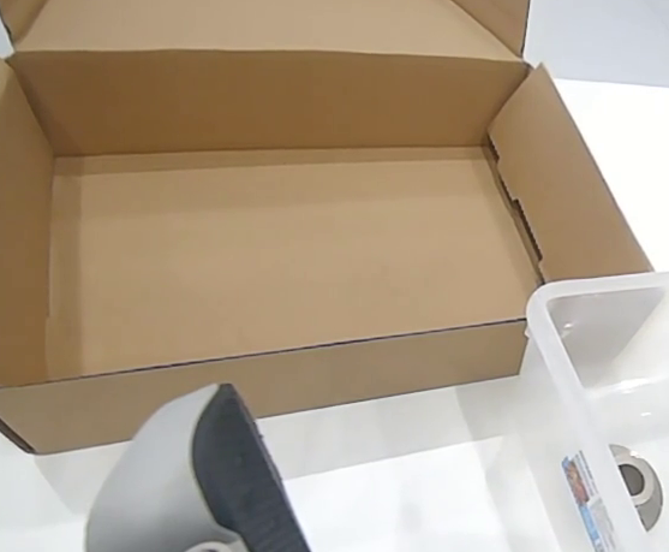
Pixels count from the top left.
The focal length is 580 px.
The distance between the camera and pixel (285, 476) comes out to 29.8 centimeters.
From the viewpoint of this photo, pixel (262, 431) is 31.5 centimeters away.
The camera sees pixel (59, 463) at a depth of 30.8 centimeters.
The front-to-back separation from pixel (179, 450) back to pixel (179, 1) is 39.6 centimeters.
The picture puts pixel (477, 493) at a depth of 28.7 centimeters.
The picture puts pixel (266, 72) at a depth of 40.3 centimeters.
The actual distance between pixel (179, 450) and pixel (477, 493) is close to 23.2 centimeters.
